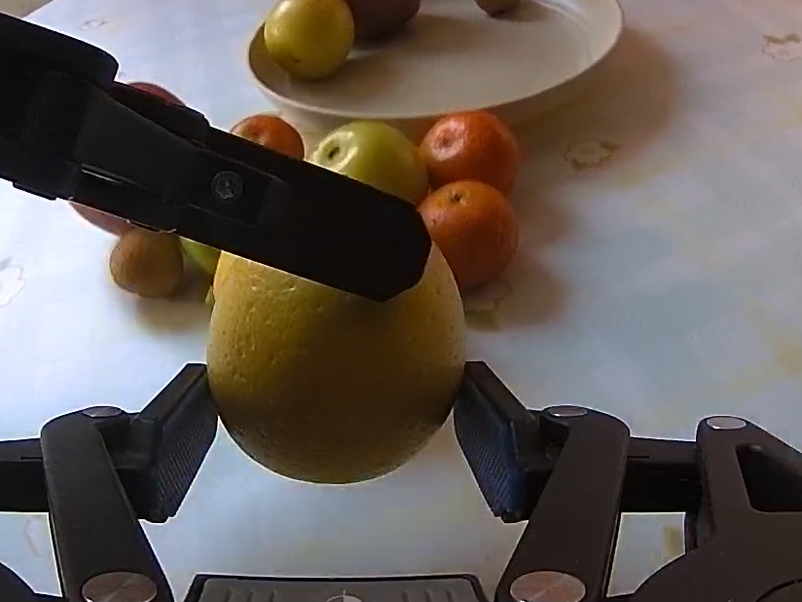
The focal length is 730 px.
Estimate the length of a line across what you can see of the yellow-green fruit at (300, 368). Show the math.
True size ≈ 4.4 cm
Endpoints: (208, 370), (463, 365)
Apparent size = √((463 − 208)² + (370 − 365)²) = 255 px
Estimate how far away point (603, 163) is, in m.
0.289
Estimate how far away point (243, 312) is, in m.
0.120
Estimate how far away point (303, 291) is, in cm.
11.6
